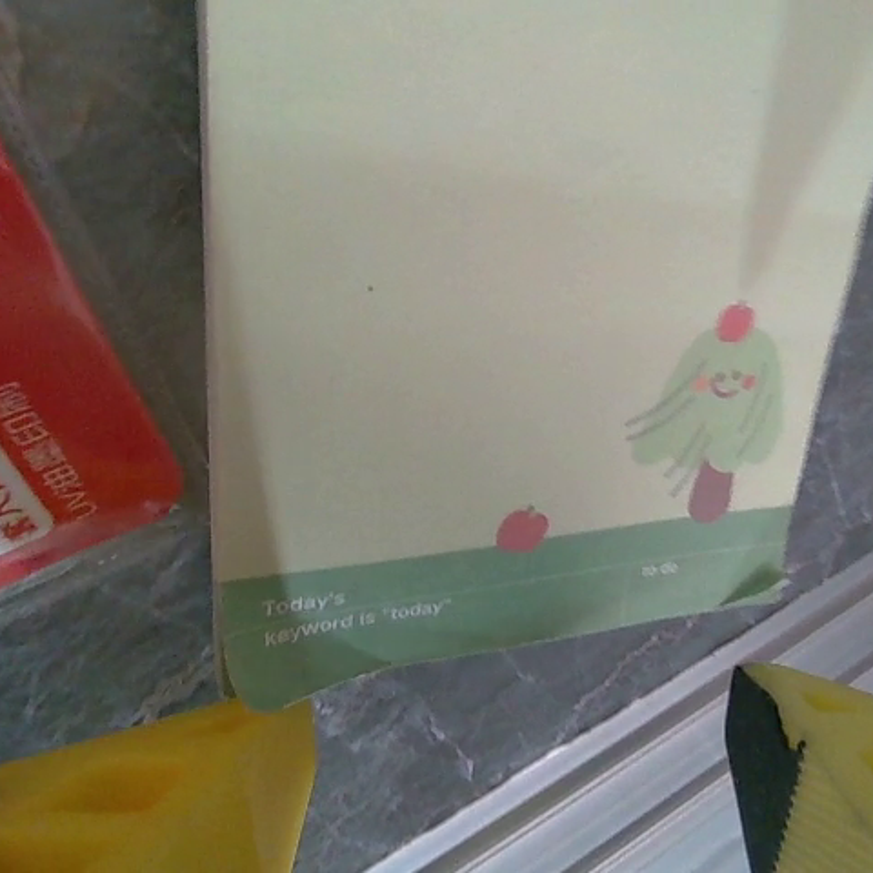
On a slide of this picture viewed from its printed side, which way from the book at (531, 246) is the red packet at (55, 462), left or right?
Left
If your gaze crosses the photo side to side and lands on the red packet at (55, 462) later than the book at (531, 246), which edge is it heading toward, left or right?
Left
